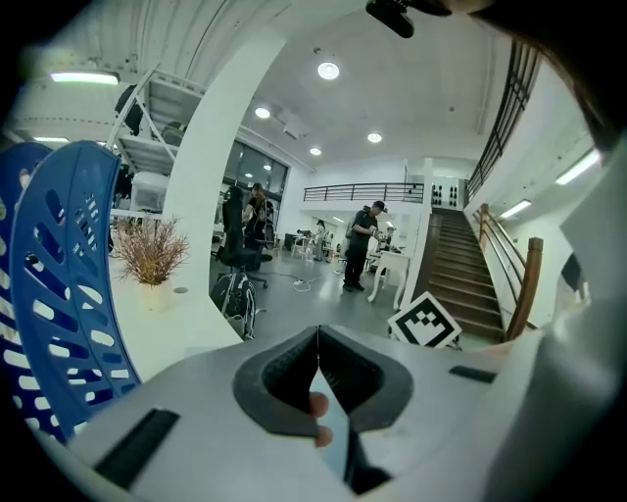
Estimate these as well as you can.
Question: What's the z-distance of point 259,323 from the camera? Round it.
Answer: approximately 43 in

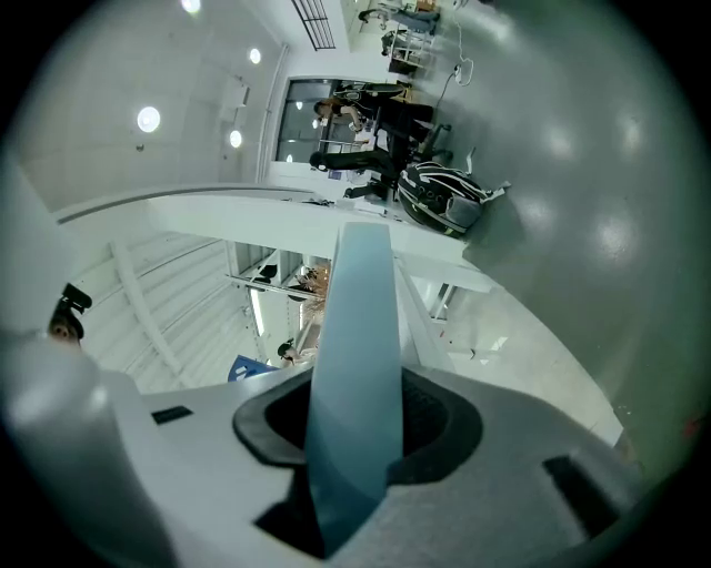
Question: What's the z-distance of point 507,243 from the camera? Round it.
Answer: approximately 20 in

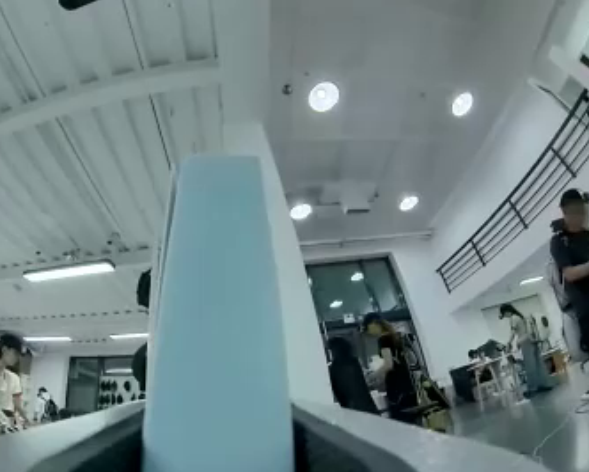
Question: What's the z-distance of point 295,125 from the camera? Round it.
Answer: approximately 205 in

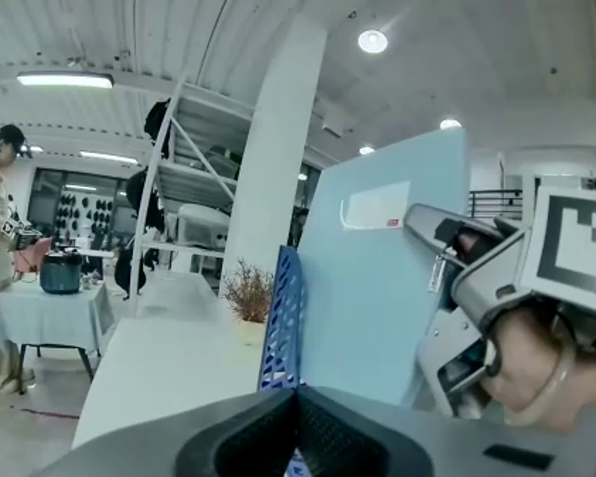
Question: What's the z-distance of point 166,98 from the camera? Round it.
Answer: approximately 87 in

